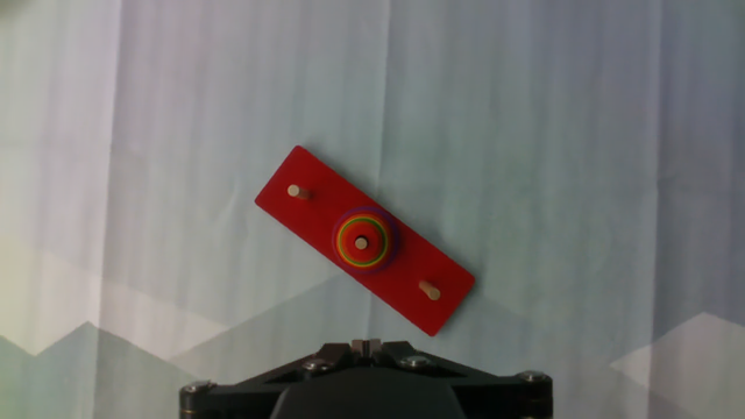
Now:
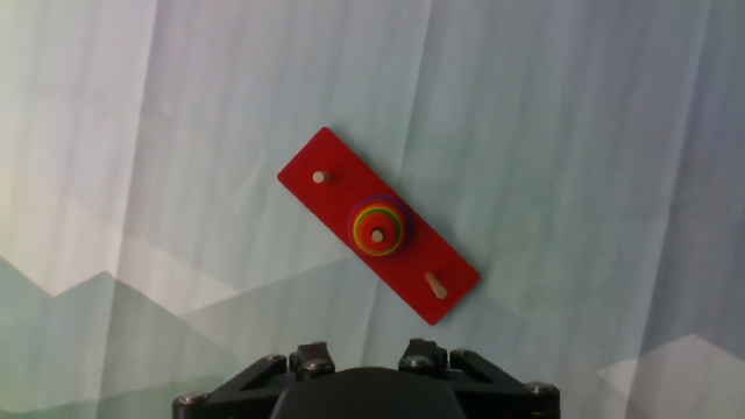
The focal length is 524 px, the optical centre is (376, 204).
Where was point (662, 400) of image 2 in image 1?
[685, 387]
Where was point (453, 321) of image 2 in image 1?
[454, 330]
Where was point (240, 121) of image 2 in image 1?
[211, 150]
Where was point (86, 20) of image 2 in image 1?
[49, 69]
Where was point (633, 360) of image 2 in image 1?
[647, 347]
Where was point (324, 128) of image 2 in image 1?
[297, 147]
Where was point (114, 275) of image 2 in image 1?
[97, 325]
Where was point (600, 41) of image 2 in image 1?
[560, 29]
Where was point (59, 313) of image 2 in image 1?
[43, 372]
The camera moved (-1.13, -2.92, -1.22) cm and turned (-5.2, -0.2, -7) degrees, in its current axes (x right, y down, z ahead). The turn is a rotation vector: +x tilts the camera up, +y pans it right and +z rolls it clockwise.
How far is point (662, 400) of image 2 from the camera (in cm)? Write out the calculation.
Same point in image 1: (685, 387)
Lens distortion: small
Corrected for the turn = (685, 387) rotated by (5.2, 0.2, 7) degrees = (657, 370)
Disparity in y = 370 - 400 = -30 px
Pixels from centre = 370 - 204 = 166 px
Depth = (focal length * move down - pixels from centre * move ahead) / disparity = (524 * (-2.92) - 166 * (-1.22)) / (-30) = (-1530.08 - (-202.52)) / (-30) = -1327.56 / (-30) = 44.3 cm
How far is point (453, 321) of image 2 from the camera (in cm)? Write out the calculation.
Same point in image 1: (454, 330)
Lens distortion: small
Corrected for the turn = (454, 330) rotated by (5.2, 0.2, 7) degrees = (442, 289)
Disparity in y = 289 - 321 = -32 px
Pixels from centre = 289 - 204 = 85 px
Depth = (focal length * move down - pixels from centre * move ahead) / disparity = (524 * (-2.92) - 85 * (-1.22)) / (-32) = (-1530.08 - (-103.7)) / (-32) = -1426.38 / (-32) = 44.6 cm
